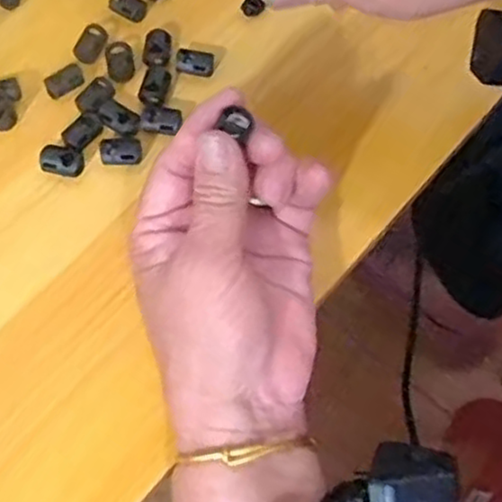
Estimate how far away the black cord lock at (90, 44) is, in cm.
38.1
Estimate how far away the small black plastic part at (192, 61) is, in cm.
37.6
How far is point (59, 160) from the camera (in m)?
0.340
